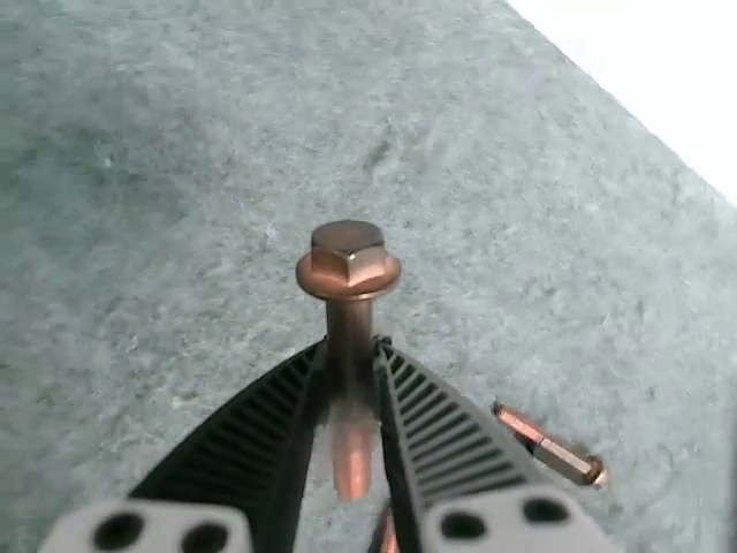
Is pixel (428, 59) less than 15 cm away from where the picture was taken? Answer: no
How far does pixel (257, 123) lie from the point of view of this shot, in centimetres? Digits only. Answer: 31.2
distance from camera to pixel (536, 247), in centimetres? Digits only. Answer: 35.0
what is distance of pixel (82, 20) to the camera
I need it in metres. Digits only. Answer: 0.297
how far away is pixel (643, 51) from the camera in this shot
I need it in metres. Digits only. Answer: 0.398
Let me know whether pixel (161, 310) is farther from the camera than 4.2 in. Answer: yes
